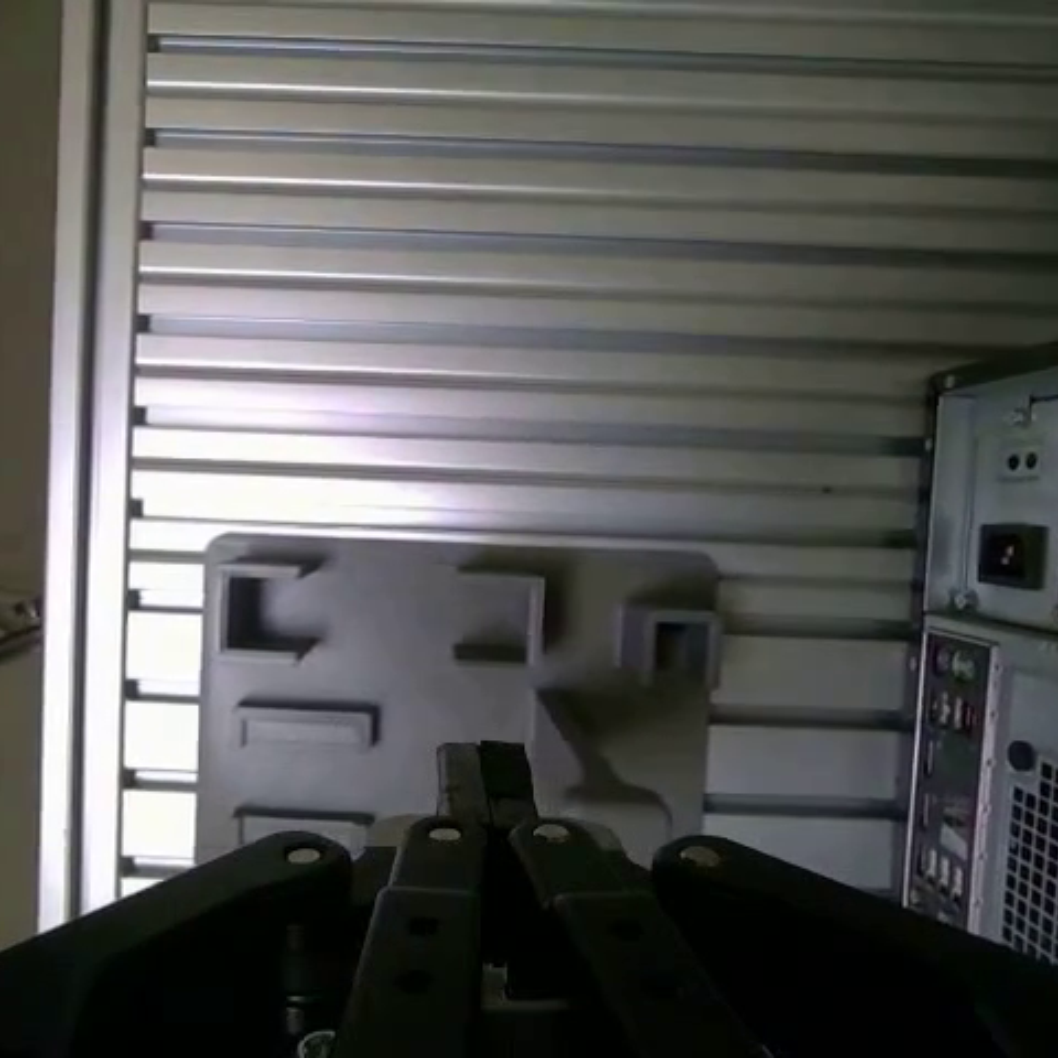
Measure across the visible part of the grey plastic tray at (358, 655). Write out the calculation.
Physical size: about 21.5 cm
Opposite edges: (201, 696), (706, 714)
Size in the image = sqrt((706 - 201)^2 + (714 - 696)^2) = 505 px
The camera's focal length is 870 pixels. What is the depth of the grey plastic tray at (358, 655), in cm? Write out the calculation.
Depth = focal length * physical size / size in the image = 870 * 21.5 / 505 = 37.0 cm
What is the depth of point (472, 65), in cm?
36.4
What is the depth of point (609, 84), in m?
0.36
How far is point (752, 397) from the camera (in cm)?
36.8
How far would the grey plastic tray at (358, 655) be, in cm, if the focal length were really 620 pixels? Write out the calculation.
Depth = focal length * physical size / size in the image = 620 * 21.5 / 505 = 26.4 cm
